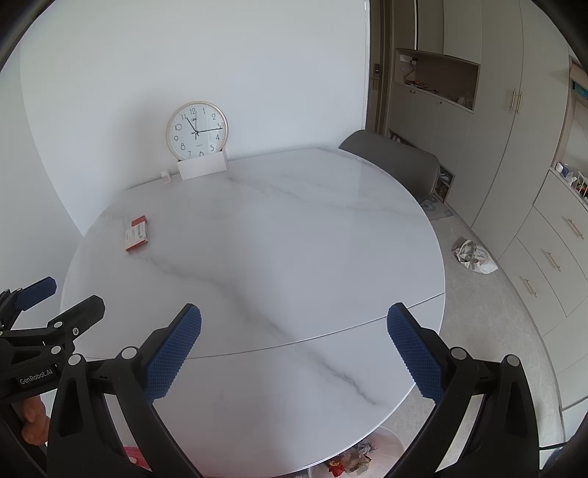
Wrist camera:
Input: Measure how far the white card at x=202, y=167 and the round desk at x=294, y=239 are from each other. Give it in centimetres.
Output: 52.0 centimetres
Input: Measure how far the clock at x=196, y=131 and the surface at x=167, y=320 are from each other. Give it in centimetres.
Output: 69.3 centimetres
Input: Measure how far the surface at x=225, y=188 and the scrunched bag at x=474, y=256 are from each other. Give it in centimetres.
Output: 170.8 centimetres
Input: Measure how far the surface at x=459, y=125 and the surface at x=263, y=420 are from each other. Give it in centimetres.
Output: 222.1 centimetres
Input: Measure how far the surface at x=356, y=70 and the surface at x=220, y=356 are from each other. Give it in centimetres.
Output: 109.0 centimetres
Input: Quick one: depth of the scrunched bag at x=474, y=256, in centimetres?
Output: 129.6 centimetres
